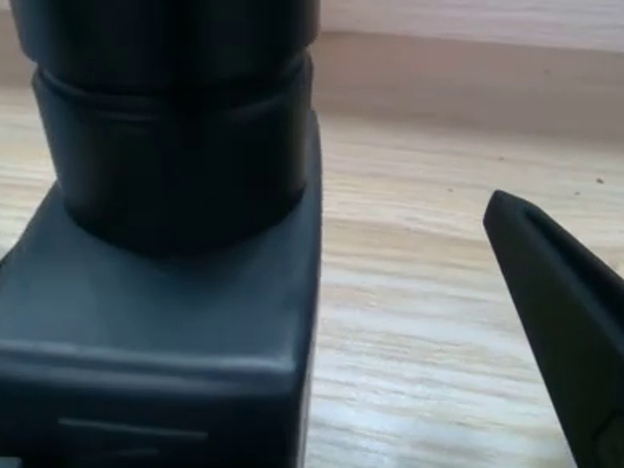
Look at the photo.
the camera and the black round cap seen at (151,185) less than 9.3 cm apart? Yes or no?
Yes
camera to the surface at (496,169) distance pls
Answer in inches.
Close to 10.7 in.
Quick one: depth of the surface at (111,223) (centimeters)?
Its depth is about 5.9 cm.
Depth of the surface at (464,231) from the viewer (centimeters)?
The depth is 23.5 cm.
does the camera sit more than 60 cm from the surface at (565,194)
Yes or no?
No
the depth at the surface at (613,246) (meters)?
0.234 m or so.
